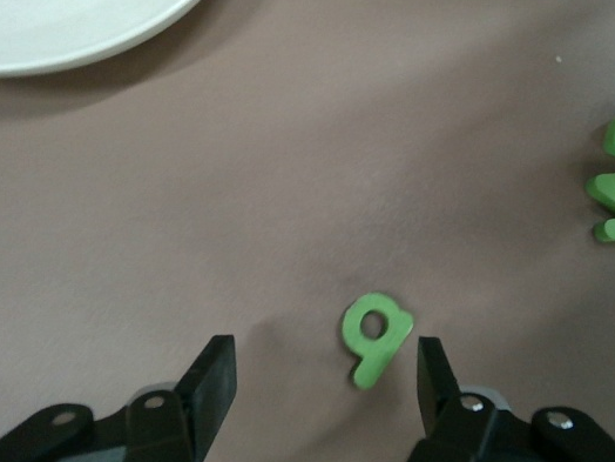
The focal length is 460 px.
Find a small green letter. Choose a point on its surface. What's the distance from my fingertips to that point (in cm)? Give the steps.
Where the fingertips would meet: pixel (324, 373), depth ~ 16.4 cm
Small green letter: pixel (377, 352), depth ~ 16.9 cm
Ahead = object depth - fingertip depth = 16.9 - 16.4 = 0.5 cm
Right of the fingertips ~ 1.9 cm
Down from the fingertips ~ -0.6 cm
Distance = sqrt(ahead**2 + right**2 + down**2) = sqrt(0.5**2 + 1.9**2 + (-0.6)**2) = 2.1 cm
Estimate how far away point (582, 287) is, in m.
0.193
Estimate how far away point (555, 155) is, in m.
0.207
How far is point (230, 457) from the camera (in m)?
0.161
